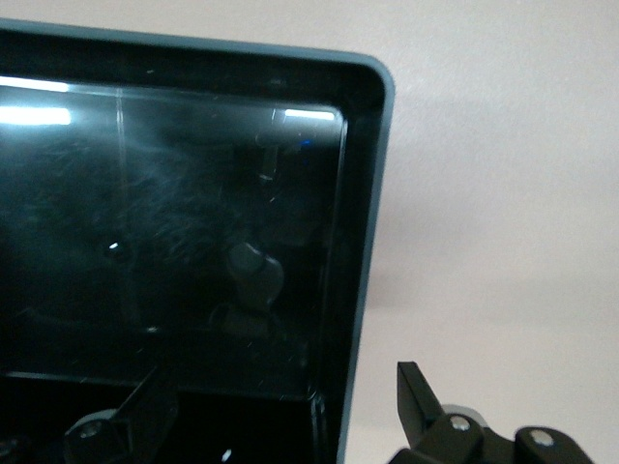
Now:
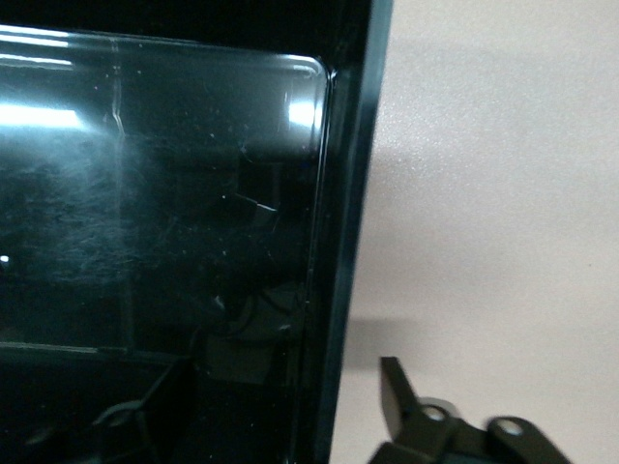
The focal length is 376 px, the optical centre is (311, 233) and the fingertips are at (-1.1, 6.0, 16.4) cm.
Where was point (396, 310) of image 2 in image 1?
[394, 266]
